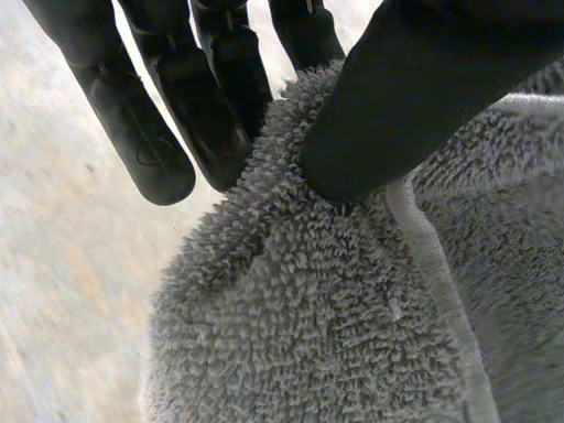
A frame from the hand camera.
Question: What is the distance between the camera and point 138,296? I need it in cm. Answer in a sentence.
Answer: Relative to the camera, point 138,296 sits at a depth of 56.3 centimeters.

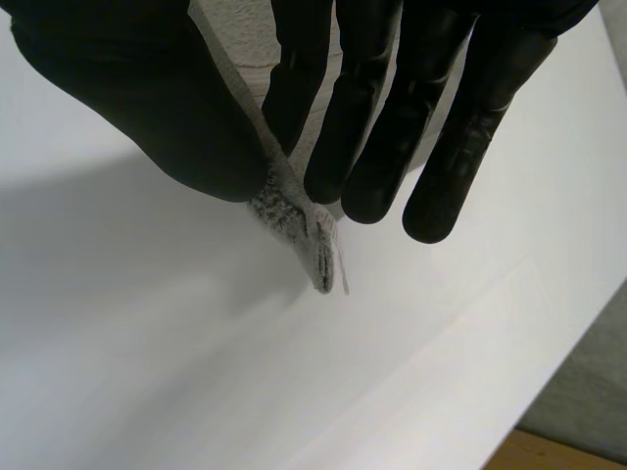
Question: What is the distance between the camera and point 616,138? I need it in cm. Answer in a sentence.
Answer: Relative to the camera, point 616,138 sits at a depth of 56.5 centimeters.

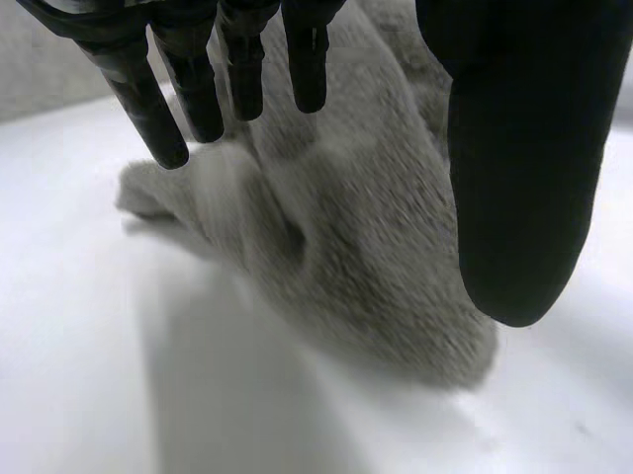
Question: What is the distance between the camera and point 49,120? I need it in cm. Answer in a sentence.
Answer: Relative to the camera, point 49,120 sits at a depth of 61.0 centimeters.

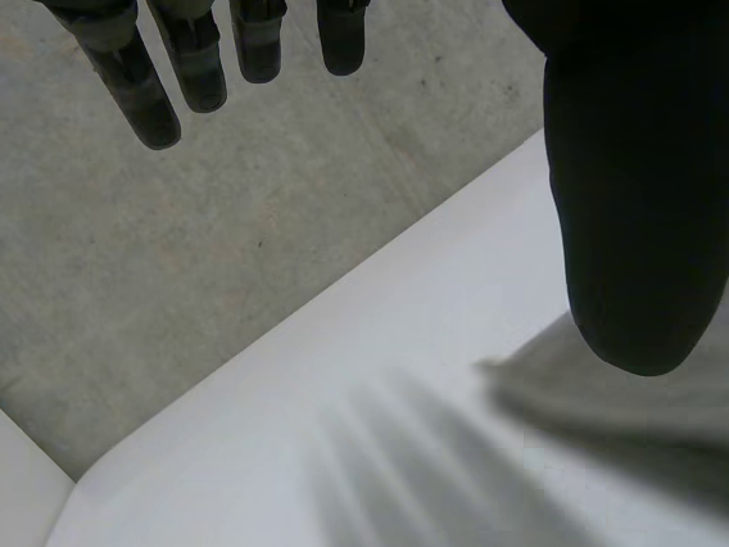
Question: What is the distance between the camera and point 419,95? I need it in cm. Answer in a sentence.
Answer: Relative to the camera, point 419,95 sits at a depth of 68.6 centimeters.

